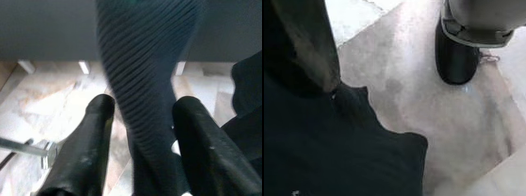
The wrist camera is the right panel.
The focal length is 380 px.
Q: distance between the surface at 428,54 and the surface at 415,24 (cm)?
5.1

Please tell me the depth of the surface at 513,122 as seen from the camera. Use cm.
58.5

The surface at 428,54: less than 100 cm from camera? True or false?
true

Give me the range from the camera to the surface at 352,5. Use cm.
62.1

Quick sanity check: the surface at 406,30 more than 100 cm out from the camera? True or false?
false

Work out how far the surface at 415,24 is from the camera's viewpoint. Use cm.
61.2

